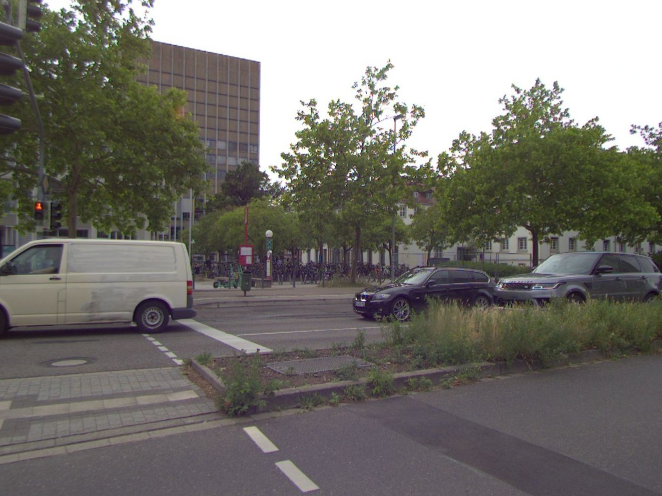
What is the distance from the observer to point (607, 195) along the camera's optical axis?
28.7m

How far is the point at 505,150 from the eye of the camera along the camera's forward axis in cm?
2929

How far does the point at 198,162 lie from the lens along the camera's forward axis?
17.9m

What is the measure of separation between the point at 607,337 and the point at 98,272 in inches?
366

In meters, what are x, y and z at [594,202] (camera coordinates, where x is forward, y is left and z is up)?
(28.25, -14.69, 2.45)

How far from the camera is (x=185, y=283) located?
10433mm

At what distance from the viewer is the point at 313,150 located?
26076 millimetres

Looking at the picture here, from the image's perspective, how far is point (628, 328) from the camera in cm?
857

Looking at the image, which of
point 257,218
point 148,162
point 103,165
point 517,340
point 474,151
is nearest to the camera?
point 517,340

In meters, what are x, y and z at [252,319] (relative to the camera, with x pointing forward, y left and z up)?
(13.08, 2.10, -1.84)

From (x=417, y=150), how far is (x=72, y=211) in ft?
57.3

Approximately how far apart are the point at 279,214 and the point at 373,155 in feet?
33.3

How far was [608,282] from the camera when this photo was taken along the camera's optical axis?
12.1 metres

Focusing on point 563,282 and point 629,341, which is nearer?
point 629,341

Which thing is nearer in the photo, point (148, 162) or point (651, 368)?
point (651, 368)

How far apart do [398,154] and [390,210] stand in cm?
395

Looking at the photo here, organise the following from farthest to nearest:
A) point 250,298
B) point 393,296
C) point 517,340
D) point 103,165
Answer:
point 103,165 → point 250,298 → point 393,296 → point 517,340

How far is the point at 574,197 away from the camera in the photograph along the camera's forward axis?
2870 centimetres

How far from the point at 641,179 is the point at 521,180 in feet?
27.2

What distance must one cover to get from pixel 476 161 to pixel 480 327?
24728 millimetres

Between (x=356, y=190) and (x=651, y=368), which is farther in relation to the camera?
(x=356, y=190)

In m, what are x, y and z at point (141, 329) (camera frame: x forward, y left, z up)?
(10.75, 4.21, -1.73)

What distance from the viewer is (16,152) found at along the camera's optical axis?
21.3 meters
